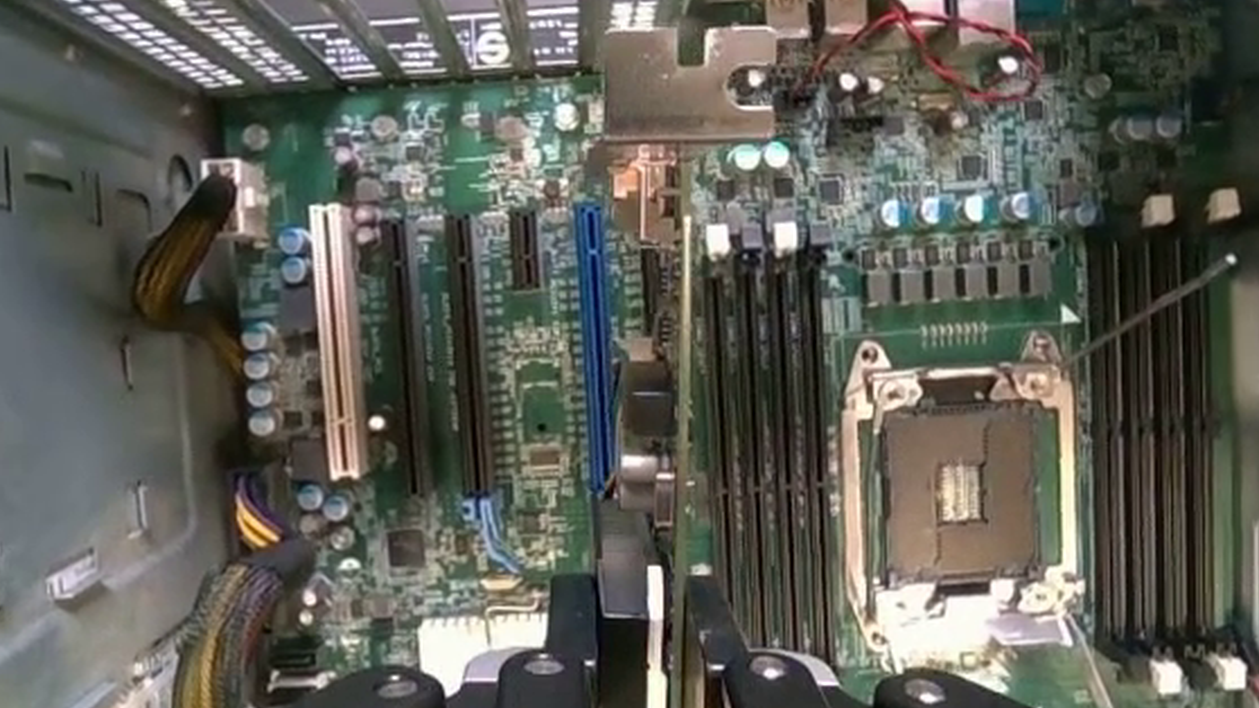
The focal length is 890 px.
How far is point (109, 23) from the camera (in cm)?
20.5
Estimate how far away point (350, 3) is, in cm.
21.1
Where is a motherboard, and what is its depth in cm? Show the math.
Position in the image: (937, 474)
Edges: (245, 397), (1224, 378)
Apparent size = sqrt((1224 - 245)^2 + (397 - 378)^2) = 979 px
Real size ≈ 31.6 cm
Distance from the camera = focal length * real size / apparent size = 890 * 31.6 / 979 = 28.7 cm
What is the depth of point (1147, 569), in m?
0.289
